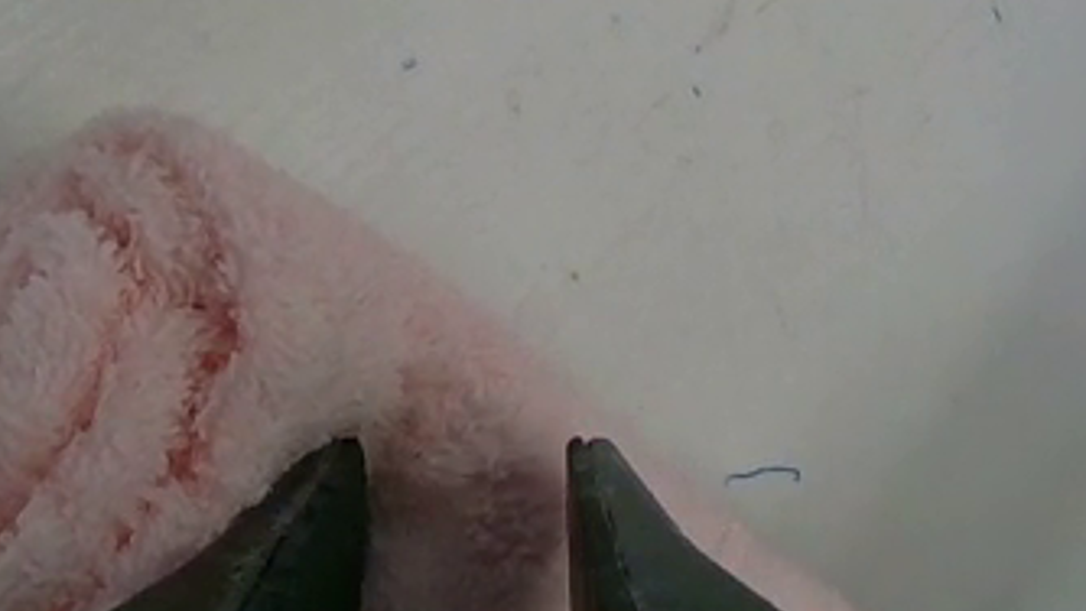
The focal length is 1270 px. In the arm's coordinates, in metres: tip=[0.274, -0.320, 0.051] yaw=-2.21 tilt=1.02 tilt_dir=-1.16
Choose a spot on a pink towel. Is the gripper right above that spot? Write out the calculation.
Pink towel: pixel (157, 320)
Going straight down, the gripper lands at: (465, 456)
Offset right in the picture ≈ -0.033 m
Offset up in the picture ≈ 0.017 m
Picture right, in the arm's axes = (cos(yaw), sin(yaw)) = (cos(-2.21), sin(-2.21)) = (-0.597, -0.803)
Picture up, in the arm's axes = (-sin(yaw), cos(yaw)) = (0.803, -0.597)
Move = offset right × picture right + offset up × picture up = -0.033 × (-0.597, -0.803) + 0.017 × (0.803, -0.597) = (0.033, 0.016) m
Target = tip + move = (0.274, -0.320) + (0.033, 0.016) = (0.307, -0.304) m
Length of the move = √(0.033² + 0.016²) = 0.037 m
Lined up (within 0.02 m)? 0.037 ≥ 0.02, so no
